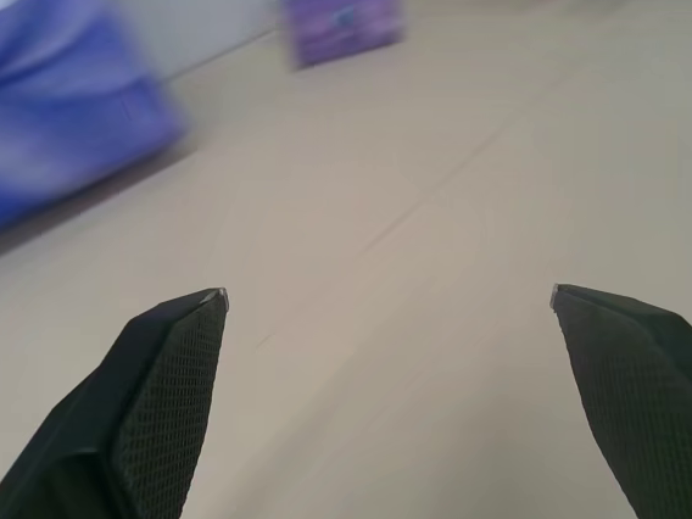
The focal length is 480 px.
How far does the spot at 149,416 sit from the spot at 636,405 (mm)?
71 millimeters

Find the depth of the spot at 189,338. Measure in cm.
8.1 centimeters

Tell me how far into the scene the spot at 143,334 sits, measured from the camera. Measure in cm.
7.3 centimeters

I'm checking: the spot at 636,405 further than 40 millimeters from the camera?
yes

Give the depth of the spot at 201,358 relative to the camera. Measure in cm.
8.6 centimeters

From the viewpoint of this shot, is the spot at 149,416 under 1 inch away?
no

